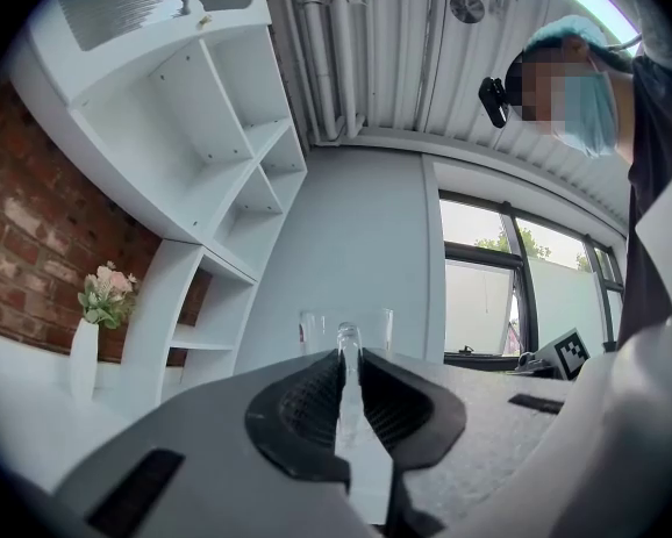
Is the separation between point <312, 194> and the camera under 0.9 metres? No
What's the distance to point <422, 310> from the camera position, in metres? 0.855 metres
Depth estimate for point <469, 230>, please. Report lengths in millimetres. 1373 millimetres
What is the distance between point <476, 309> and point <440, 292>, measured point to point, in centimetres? 68.9 centimetres
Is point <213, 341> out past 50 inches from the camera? No
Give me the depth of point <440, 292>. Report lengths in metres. 0.863 metres
